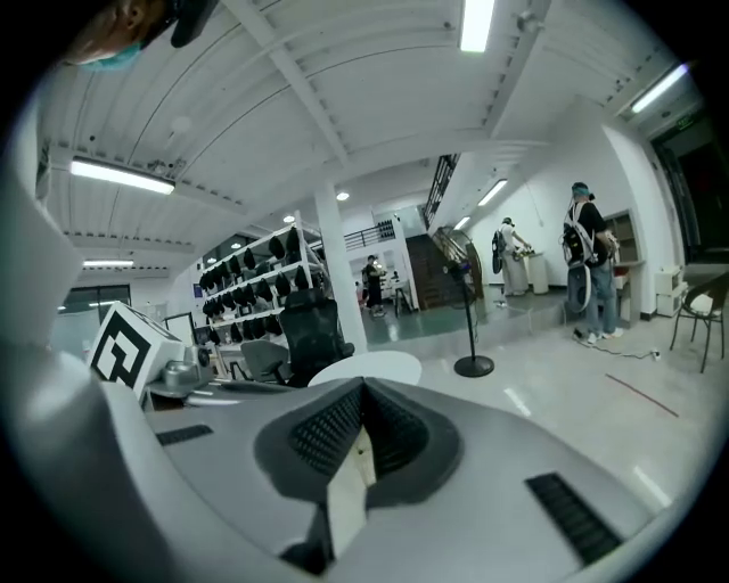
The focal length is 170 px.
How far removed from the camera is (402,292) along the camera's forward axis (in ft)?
11.986

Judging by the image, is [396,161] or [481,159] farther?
[481,159]

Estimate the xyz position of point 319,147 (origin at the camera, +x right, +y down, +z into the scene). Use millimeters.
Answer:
(-601, -1806, 1714)

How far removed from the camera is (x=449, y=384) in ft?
4.554

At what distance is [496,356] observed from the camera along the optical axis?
1.555 m

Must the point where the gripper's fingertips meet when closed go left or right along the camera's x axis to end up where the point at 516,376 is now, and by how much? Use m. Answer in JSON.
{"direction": "right", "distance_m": 1.314}

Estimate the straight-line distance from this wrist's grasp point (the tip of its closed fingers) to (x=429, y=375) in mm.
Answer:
1842

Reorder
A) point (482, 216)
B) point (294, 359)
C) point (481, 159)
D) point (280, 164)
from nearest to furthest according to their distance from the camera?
point (294, 359) → point (280, 164) → point (481, 159) → point (482, 216)

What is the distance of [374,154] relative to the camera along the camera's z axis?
190.2cm

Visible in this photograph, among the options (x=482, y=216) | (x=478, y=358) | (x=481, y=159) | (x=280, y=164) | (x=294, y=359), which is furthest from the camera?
(x=482, y=216)

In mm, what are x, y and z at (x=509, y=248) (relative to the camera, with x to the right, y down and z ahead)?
(2869, -888, 2836)

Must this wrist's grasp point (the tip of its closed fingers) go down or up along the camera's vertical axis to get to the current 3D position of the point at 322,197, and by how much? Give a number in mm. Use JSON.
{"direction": "up", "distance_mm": 1327}

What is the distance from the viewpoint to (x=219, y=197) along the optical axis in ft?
6.101

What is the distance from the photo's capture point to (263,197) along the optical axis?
2.234 metres

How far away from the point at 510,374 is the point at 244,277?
10.327 feet

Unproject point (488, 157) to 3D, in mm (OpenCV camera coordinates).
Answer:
(2116, -2380, 2181)

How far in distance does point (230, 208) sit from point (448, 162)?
4664mm

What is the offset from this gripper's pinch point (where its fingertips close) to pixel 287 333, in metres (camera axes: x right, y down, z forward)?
(-0.669, 0.289, 1.242)

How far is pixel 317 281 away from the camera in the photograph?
1695mm

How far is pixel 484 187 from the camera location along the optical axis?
322.3 cm

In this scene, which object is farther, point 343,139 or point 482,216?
point 482,216

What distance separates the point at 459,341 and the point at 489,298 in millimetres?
1946

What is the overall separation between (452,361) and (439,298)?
88.66 inches

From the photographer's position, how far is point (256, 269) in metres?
2.030

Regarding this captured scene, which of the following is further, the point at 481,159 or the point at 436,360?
the point at 481,159

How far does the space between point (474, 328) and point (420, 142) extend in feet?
8.171

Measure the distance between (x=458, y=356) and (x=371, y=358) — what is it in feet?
4.871
